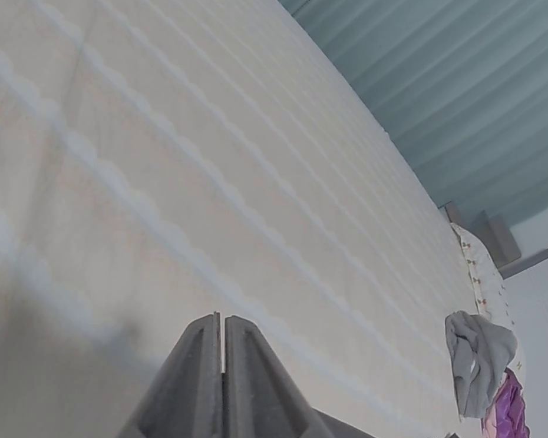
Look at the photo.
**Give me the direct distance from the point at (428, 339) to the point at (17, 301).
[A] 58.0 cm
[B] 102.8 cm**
A

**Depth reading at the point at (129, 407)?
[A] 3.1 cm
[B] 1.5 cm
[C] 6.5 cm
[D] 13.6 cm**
D

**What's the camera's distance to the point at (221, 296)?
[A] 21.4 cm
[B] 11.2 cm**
A

